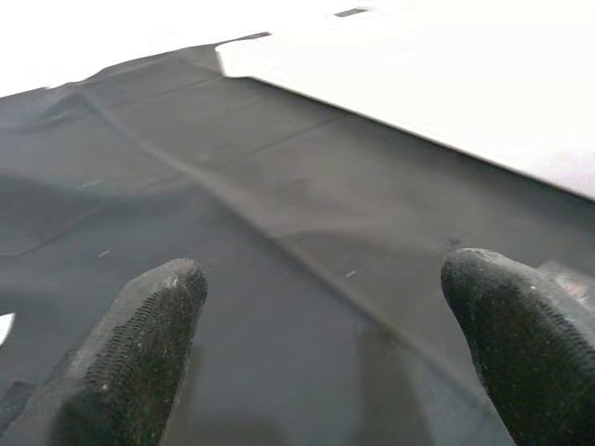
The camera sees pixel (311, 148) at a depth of 33 cm.
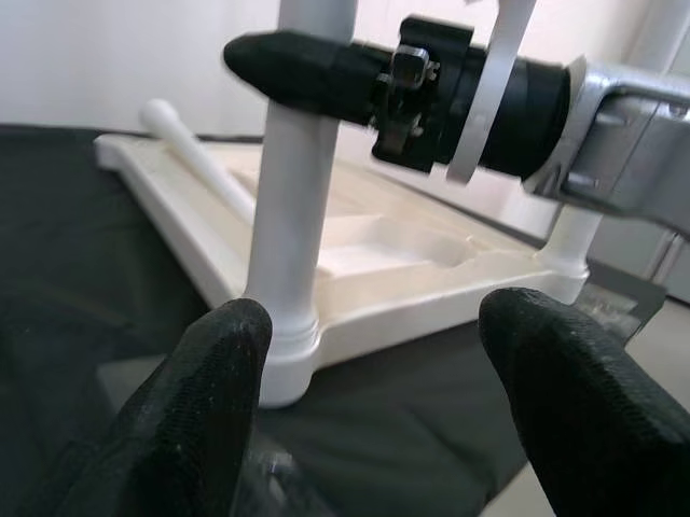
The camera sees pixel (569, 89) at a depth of 17 cm.
